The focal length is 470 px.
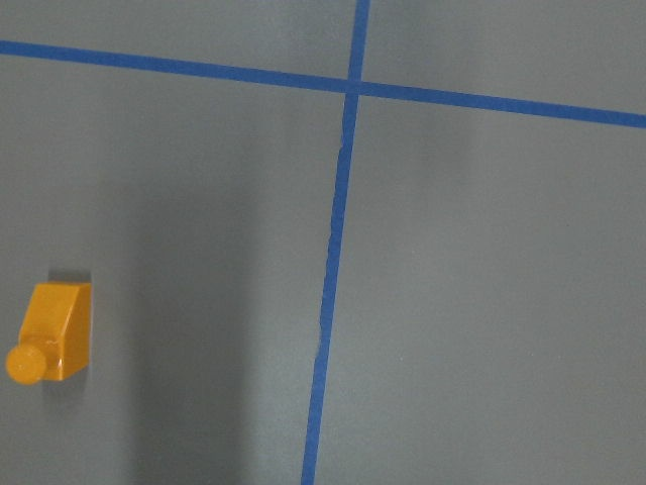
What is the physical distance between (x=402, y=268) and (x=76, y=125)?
0.870 ft

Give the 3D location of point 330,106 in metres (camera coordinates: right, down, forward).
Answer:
(0.005, -0.100, 0.348)

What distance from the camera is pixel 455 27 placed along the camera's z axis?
13.68 inches

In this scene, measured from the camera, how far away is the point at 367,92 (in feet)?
1.14

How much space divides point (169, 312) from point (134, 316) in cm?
2.6

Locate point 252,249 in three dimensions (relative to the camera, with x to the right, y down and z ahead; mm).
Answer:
(-54, 6, 352)

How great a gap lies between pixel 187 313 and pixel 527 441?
0.28 meters

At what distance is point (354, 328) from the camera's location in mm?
356

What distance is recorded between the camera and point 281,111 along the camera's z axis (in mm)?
348

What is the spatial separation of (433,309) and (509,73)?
7.35 inches

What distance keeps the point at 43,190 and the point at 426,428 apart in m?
0.34

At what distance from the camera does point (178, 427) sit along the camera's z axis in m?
0.36

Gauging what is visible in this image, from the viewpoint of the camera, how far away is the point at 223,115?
34.7cm

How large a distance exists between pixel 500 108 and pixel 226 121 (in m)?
0.20

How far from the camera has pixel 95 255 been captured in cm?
35.0

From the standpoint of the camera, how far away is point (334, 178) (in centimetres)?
35.1

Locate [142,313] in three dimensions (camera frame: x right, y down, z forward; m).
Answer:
(-0.137, 0.055, 0.352)

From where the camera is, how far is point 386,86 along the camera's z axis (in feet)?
1.14
